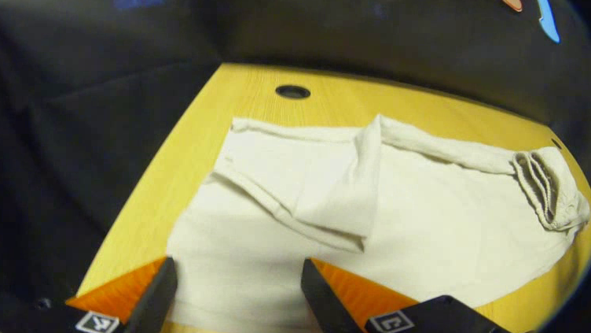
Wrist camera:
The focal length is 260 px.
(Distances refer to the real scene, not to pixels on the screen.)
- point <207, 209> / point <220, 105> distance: 218 millimetres
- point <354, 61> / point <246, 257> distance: 455 millimetres
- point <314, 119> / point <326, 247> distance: 216 millimetres
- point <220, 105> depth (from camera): 348 millimetres
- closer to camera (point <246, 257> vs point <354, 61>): point <246, 257>
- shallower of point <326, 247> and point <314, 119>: point <326, 247>
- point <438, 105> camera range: 465 millimetres
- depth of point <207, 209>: 188 millimetres
